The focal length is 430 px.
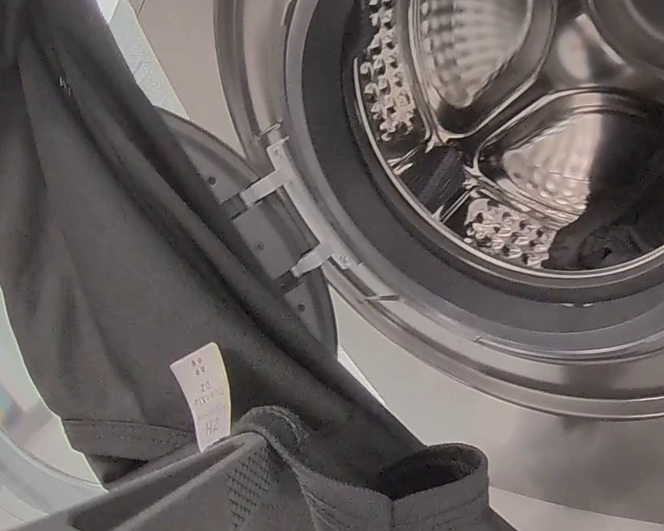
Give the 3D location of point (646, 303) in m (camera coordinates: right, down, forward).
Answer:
(0.197, 0.030, 0.223)

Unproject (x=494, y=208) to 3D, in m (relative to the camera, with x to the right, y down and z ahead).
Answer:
(0.226, -0.080, 0.568)

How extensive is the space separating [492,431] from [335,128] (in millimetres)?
334

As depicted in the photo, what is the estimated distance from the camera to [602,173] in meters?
0.450

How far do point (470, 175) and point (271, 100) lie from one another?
1.165ft

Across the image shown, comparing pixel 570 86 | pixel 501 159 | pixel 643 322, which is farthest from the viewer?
pixel 501 159

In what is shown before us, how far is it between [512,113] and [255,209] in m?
0.342

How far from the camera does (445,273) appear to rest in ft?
1.210

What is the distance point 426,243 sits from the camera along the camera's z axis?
38.5cm

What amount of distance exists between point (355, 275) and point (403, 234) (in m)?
0.059

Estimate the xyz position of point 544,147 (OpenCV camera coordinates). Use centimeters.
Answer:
(26.9, -15.3, 48.8)

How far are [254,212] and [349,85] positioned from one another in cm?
13.0

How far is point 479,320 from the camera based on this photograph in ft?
1.067

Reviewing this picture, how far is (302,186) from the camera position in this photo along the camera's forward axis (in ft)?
1.226

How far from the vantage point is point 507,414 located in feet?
1.216

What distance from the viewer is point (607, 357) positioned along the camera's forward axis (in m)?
0.254

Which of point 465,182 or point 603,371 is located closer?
point 603,371

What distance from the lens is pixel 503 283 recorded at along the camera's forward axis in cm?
35.1

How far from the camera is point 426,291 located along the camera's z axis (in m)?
0.350

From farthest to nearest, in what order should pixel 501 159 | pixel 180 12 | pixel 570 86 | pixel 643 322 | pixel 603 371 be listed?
pixel 501 159 > pixel 570 86 > pixel 180 12 > pixel 603 371 > pixel 643 322

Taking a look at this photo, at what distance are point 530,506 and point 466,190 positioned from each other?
1.438 ft

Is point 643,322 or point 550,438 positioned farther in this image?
point 550,438

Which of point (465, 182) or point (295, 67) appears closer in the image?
point (295, 67)
